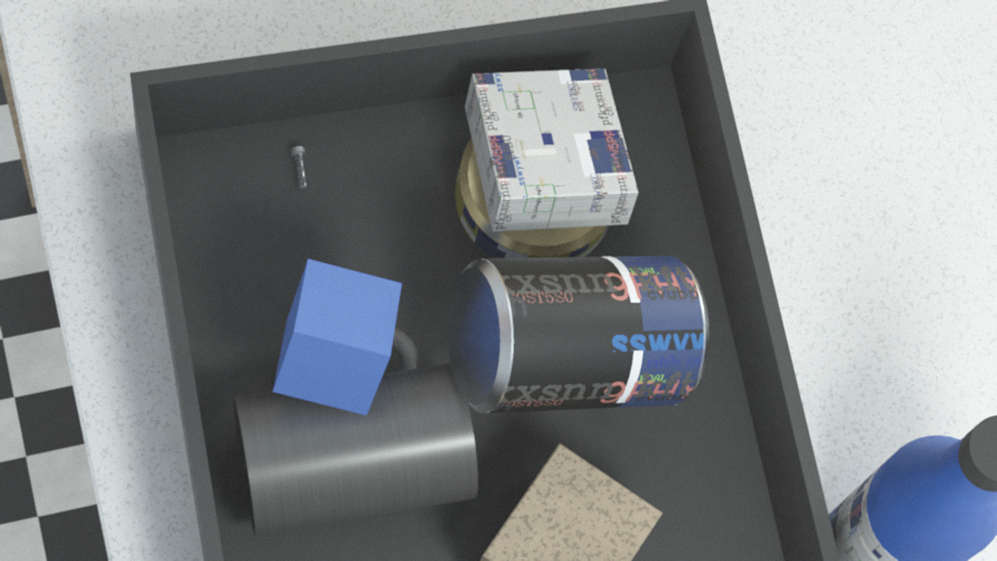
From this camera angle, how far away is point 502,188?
1179 mm

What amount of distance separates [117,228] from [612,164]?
0.863 ft

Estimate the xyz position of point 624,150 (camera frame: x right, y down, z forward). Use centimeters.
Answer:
(6.4, -6.6, 120.5)

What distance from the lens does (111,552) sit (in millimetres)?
1192

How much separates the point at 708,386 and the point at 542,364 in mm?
162

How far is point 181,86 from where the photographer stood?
120.2 cm

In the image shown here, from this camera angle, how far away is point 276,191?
4.127 feet

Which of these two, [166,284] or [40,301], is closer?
[166,284]

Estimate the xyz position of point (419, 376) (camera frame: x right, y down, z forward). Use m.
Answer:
(-0.039, 0.047, 1.174)

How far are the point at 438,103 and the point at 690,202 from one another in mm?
146

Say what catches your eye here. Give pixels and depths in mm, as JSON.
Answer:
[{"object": "bolt", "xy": [299, 164], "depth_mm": 1258}, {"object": "cube", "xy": [337, 337], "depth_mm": 1119}]

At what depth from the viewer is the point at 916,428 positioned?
125.7 cm

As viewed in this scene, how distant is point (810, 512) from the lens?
1.162 m

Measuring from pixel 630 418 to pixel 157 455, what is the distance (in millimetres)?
244

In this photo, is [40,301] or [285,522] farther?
[40,301]

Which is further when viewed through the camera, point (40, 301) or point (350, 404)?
point (40, 301)

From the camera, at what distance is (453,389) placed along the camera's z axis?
45.88 inches

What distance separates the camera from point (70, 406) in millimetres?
2014
